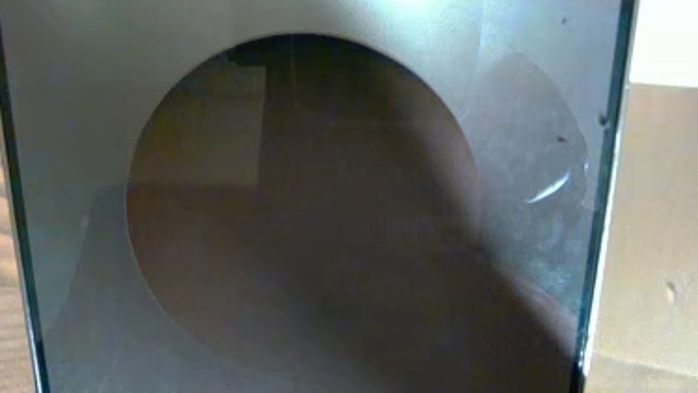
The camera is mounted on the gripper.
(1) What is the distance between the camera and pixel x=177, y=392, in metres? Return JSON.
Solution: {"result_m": 0.083}
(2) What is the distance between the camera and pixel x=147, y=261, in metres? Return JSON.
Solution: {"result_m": 0.078}
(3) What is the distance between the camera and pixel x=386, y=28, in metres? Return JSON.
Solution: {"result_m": 0.072}
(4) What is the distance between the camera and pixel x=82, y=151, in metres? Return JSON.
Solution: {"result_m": 0.074}
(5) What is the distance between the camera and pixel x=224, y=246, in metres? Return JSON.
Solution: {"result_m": 0.078}
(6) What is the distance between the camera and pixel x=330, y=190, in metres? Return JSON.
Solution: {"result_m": 0.077}
